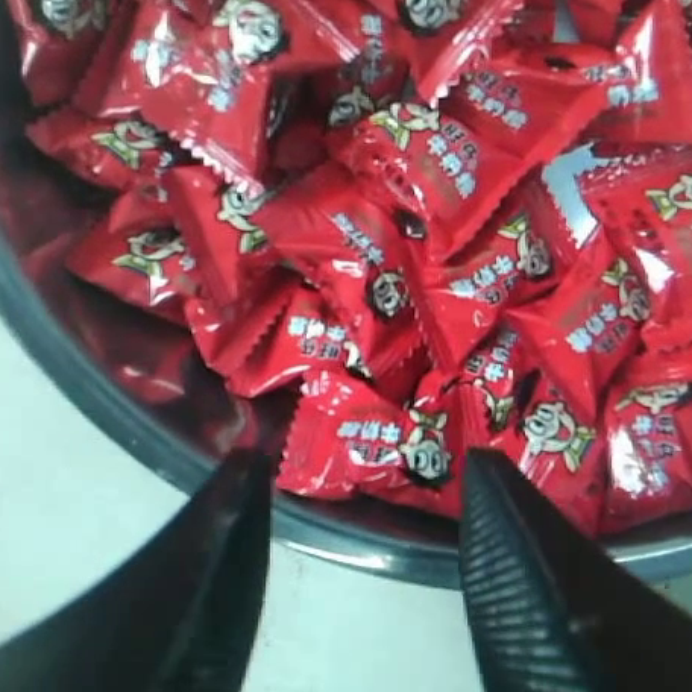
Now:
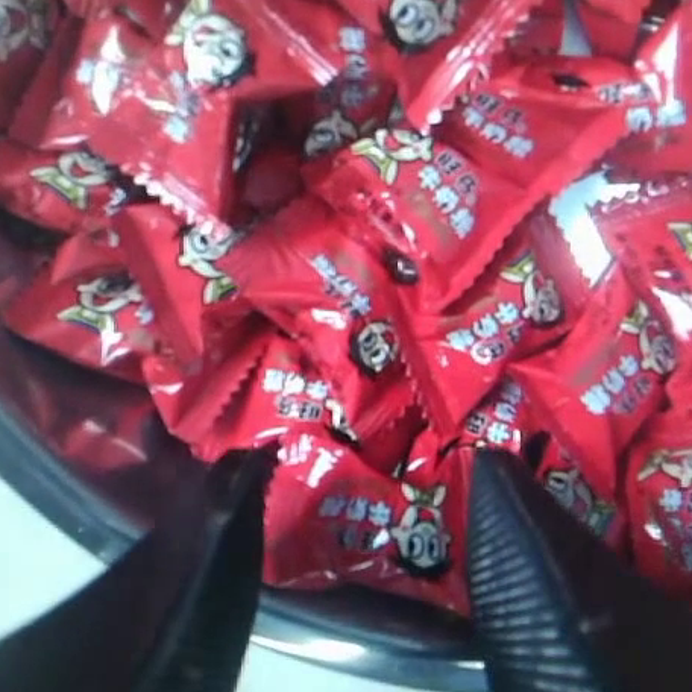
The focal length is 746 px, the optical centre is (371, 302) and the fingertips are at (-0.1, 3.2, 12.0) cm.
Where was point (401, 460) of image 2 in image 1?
[409, 394]
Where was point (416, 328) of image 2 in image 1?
[424, 278]
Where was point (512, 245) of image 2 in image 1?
[508, 206]
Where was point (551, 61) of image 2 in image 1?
[544, 47]
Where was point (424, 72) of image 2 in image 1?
[433, 52]
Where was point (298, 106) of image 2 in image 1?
[323, 83]
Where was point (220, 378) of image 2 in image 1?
[251, 323]
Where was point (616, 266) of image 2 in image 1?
[600, 228]
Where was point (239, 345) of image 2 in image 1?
[267, 294]
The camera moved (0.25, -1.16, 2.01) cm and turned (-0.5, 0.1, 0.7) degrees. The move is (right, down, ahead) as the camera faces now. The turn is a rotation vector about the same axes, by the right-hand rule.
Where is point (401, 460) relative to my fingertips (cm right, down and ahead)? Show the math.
Same point in image 1: (409, 394)
Lens distortion: small
Corrected for the turn = (409, 394) rotated by (0.5, -0.1, -0.7) degrees = (409, 387)
Shift in y = 387 - 460 = -73 px
Pixels from centre = 387 - 302 = 85 px
Depth = (focal length · move down - pixels from centre · move ahead) / shift = (746 · (-1.16) - 85 · 2.01) / (-73) = (-865.36 - 170.85) / (-73) = -1036.21 / (-73) = 14.2 cm
Right of the camera = (x - centre x) · depth / focal length = (401 - 371) · 14.2 / 746 = 0.6 cm
Down from the camera = (y - centre y) · depth / focal length = (460 - 302) · 14.2 / 746 = 3.0 cm
From the fingertips = (right, down, depth) - fingertips = (0.6, 3.0, 14.2) - (-0.1, 3.2, 12.0) = (0.7, -0.2, 2.2) cm
Between the fingers? no
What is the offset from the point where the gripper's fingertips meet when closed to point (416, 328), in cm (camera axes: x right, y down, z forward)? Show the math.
Same point in image 1: (424, 278)
Lens distortion: small
Corrected for the turn = (424, 278) rotated by (0.5, -0.1, -0.7) degrees = (422, 271)
Shift in y = 271 - 328 = -57 px
Pixels from centre = 271 - 302 = -31 px
Depth = (focal length · move down - pixels from centre · move ahead) / shift = (746 · (-1.16) - (-31) · 2.01) / (-57) = (-865.36 - (-62.31)) / (-57) = -803.05 / (-57) = 14.1 cm
Right of the camera = (x - centre x) · depth / focal length = (416 - 371) · 14.1 / 746 = 0.9 cm
Down from the camera = (y - centre y) · depth / focal length = (328 - 302) · 14.1 / 746 = 0.5 cm
From the fingertips = (right, down, depth) - fingertips = (0.9, 0.5, 14.1) - (-0.1, 3.2, 12.0) = (1.0, -2.7, 2.1) cm
Between the fingers? no
